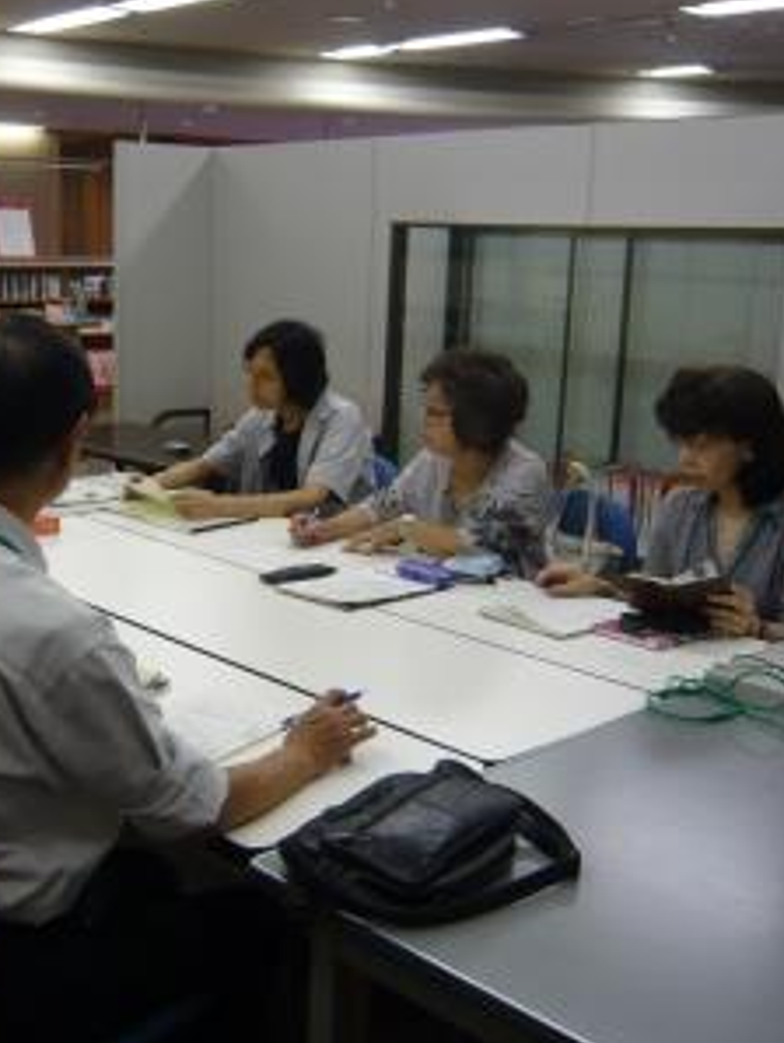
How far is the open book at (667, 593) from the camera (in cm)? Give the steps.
Endpoints: (621, 587), (723, 590)
Actual size ≈ 19.7 cm
Apparent size = √((723 − 621)² + (590 − 587)²) = 102 px
Focal length ≈ 1270 px
Distance = focal length × actual size / apparent size = 1270 × 19.7 / 102 = 245.3 cm
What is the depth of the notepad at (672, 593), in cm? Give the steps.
Endpoints: (621, 587), (723, 590)
Actual size ≈ 19.7 cm
Apparent size = √((723 − 621)² + (590 − 587)²) = 102 px
Distance = focal length × actual size / apparent size = 1270 × 19.7 / 102 = 245.3 cm
